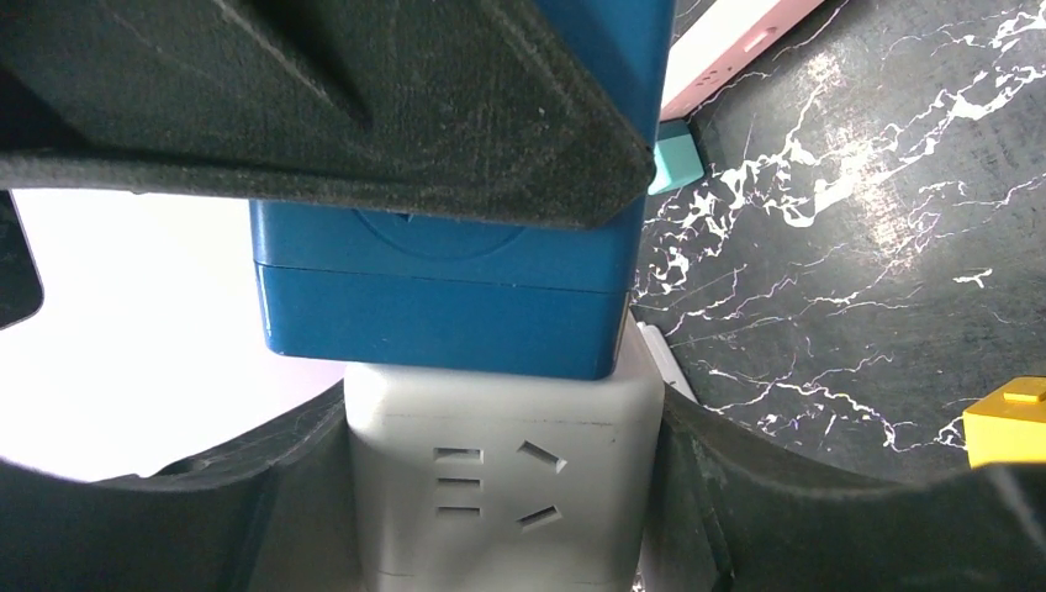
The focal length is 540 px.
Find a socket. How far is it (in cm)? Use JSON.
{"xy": [502, 461], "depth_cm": 9.4}
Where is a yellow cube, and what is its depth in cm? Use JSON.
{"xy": [1004, 419], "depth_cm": 21.5}
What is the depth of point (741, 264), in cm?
38.2
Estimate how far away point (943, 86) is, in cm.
25.7
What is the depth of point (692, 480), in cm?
8.2
